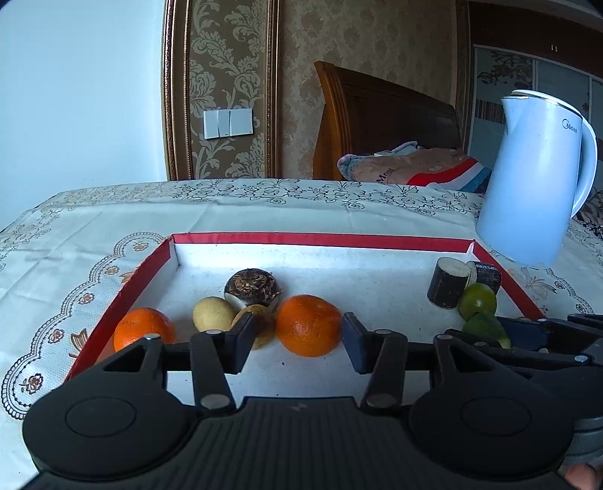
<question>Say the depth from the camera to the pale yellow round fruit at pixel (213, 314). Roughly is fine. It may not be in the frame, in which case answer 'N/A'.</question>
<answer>177 mm or so.</answer>
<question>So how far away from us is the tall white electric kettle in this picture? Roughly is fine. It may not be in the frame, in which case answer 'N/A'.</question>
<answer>254 mm or so.</answer>
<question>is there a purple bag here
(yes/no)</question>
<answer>no</answer>
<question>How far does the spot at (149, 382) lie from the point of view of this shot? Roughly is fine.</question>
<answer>The depth is 61 mm.</answer>
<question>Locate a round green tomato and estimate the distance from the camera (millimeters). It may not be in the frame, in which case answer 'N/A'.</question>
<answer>(477, 300), 187 mm</answer>
